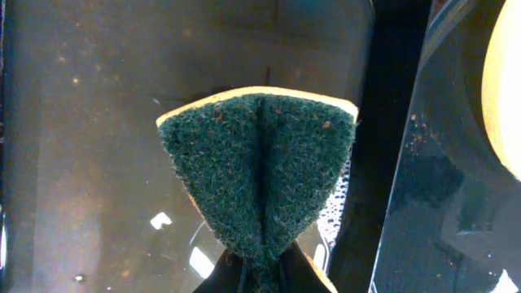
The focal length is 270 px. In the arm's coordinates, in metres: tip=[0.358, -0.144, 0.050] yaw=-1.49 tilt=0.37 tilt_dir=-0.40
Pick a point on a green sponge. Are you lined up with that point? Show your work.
Green sponge: pixel (261, 186)
Going straight down, the gripper lands at: (260, 240)
Offset right in the picture ≈ -0.002 m
Offset up in the picture ≈ 0.025 m
Picture right, in the arm's axes = (cos(yaw), sin(yaw)) = (cos(-1.49), sin(-1.49)) = (0.081, -0.997)
Picture up, in the arm's axes = (-sin(yaw), cos(yaw)) = (0.997, 0.081)
Move = offset right × picture right + offset up × picture up = -0.002 × (0.081, -0.997) + 0.025 × (0.997, 0.081) = (0.025, 0.004) m
Goal = tip + move = (0.358, -0.144) + (0.025, 0.004) = (0.383, -0.140) m
Length of the move = √(0.025² + 0.004²) = 0.025 m
Lined up (within 0.02 m)? 0.025 ≥ 0.02, so no
